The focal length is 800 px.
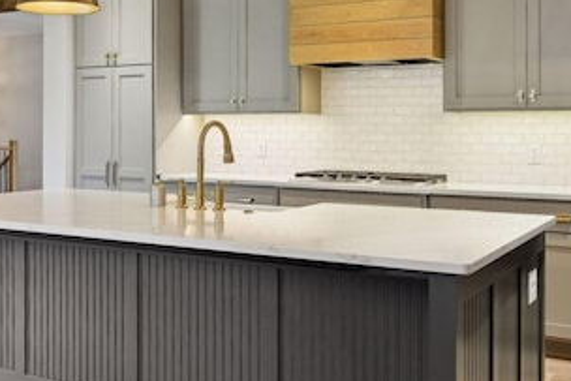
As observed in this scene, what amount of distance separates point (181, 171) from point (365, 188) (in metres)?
1.82

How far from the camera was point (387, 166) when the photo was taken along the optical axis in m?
5.57

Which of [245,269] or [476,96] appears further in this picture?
[476,96]

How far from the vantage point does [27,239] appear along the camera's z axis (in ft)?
10.7

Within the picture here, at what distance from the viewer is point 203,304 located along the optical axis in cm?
295

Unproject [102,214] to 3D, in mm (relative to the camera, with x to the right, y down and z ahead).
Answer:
(-719, 95, 3134)

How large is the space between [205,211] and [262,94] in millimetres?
2517

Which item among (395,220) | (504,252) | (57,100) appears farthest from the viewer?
(57,100)

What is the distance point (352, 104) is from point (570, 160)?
4.96ft

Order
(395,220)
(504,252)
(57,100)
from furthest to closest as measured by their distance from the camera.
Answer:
1. (57,100)
2. (395,220)
3. (504,252)

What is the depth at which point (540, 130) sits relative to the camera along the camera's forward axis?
505cm

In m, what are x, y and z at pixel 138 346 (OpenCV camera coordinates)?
(-0.57, 0.60, 3.11)

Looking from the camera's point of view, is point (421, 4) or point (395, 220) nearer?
point (395, 220)

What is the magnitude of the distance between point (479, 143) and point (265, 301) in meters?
2.83

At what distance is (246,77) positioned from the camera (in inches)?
225

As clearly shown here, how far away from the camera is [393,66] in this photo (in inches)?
215

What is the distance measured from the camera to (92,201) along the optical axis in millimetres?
3620

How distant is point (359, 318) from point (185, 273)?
693mm

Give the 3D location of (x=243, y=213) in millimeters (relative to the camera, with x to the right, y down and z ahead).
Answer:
(-171, 88, 3218)

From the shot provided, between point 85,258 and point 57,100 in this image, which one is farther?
point 57,100

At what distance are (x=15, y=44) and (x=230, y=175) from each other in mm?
7876

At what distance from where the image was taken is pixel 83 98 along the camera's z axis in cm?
617

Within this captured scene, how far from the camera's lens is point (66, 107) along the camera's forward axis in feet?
20.4
